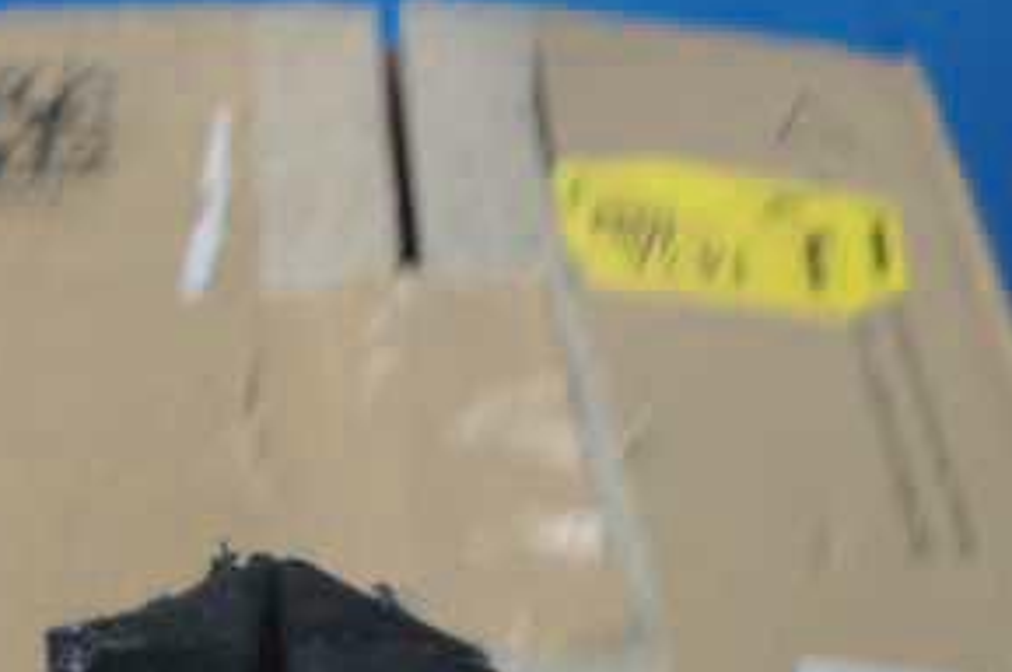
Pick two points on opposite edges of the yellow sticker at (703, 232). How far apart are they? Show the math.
True size ≈ 6.0 cm
Opposite edges: (560, 213), (903, 259)
Apparent size = √((903 − 560)² + (259 − 213)²) = 346 px
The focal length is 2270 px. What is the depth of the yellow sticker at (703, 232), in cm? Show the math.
Depth = focal length × true size / apparent size = 2270 × 6.0 / 346 = 39.4 cm
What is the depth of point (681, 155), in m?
0.400
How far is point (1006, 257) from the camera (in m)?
0.572
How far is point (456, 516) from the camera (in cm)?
33.5
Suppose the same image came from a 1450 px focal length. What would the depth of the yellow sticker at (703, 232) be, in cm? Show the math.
Depth = focal length × true size / apparent size = 1450 × 6.0 / 346 = 25.1 cm
